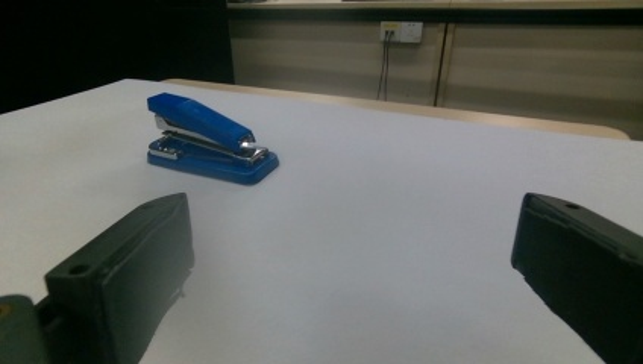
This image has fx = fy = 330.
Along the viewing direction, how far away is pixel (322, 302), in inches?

It's about 7.1 inches away.

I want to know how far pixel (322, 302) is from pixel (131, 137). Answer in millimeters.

That's roughly 329 millimeters.

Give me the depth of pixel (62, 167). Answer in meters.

0.328 meters.

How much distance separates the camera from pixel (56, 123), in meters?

I'd say 0.435 meters.

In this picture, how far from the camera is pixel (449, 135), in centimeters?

I'd estimate 35.7 centimeters.

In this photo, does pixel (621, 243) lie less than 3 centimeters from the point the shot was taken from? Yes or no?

No

